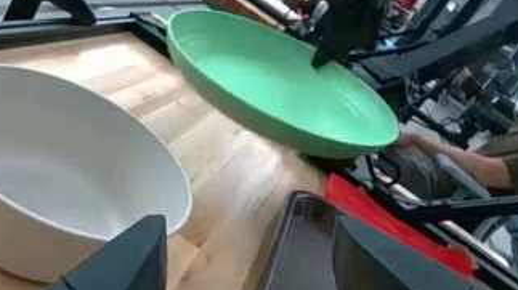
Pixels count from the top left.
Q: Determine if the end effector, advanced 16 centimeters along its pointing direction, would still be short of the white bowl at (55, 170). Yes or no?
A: yes
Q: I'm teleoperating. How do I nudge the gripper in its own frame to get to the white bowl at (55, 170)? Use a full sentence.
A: The fingertips will meet the white bowl at (55, 170) after a gripper-frame move of 12.8 centimeters to the left, 9.1 centimeters down and 26.9 centimeters forward.
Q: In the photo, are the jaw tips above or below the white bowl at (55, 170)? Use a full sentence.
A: The jaw tips appear below the white bowl at (55, 170) in the photo.
